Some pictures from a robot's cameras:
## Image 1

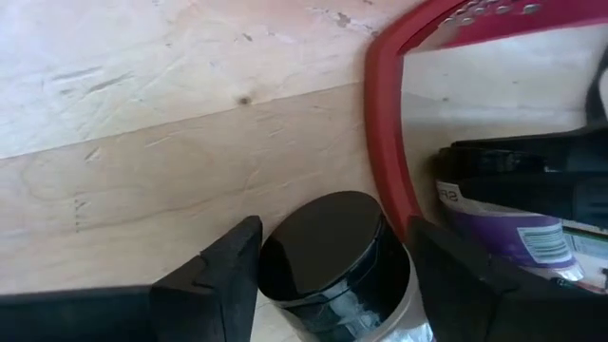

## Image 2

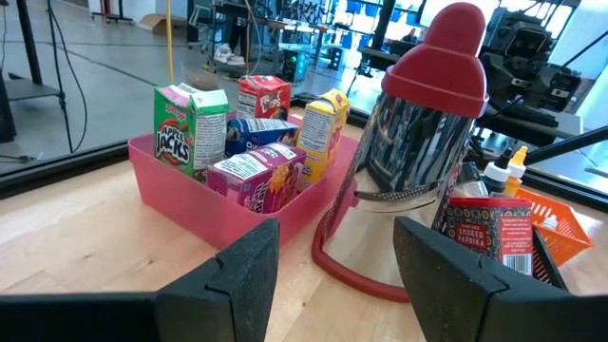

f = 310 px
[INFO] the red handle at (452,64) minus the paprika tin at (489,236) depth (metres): -0.05
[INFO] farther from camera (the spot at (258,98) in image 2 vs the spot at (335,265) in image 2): spot at (258,98) in image 2
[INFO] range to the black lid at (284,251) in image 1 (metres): 0.09
